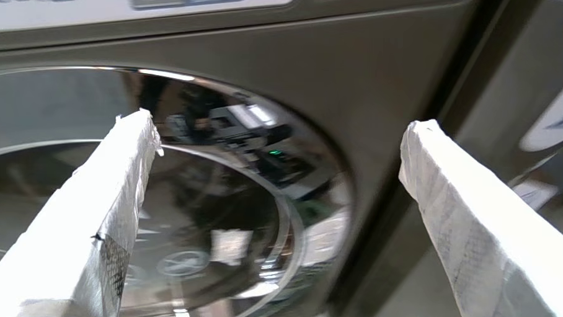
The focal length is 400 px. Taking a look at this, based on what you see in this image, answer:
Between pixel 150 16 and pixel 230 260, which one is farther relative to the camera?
pixel 230 260

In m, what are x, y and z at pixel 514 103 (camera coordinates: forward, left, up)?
(0.417, -0.228, 0.054)

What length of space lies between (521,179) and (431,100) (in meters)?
0.180

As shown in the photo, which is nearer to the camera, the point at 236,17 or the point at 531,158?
the point at 236,17

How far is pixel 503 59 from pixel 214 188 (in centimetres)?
30.2

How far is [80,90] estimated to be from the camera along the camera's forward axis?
0.965ft

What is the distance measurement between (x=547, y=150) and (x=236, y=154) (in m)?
0.350

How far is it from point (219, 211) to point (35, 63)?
0.249 meters

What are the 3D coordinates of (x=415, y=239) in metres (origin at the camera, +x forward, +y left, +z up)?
(0.658, -0.208, -0.126)

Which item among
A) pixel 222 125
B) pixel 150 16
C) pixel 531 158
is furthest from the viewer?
pixel 531 158

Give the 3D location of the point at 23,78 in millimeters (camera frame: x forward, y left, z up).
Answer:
(276, 188, 58)

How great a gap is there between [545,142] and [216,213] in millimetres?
368

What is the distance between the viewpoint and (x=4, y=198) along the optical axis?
1.204 feet

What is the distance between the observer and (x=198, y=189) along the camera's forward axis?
0.418 metres

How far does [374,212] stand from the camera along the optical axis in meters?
0.618

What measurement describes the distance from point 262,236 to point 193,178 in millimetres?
154

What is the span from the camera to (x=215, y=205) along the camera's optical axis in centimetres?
44.6

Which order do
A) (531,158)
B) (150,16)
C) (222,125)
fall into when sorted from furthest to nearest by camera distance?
(531,158) > (222,125) > (150,16)

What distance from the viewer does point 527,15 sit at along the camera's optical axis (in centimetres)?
35.2

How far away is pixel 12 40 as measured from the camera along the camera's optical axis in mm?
251

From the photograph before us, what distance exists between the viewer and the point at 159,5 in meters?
0.256

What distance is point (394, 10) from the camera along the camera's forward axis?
0.307 m
